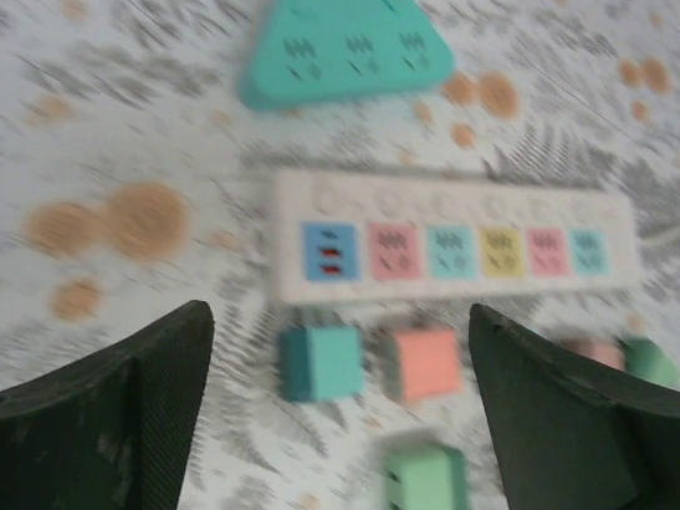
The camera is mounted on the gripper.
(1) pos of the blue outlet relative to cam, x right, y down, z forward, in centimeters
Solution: (-0.3, 0.0, 28.2)
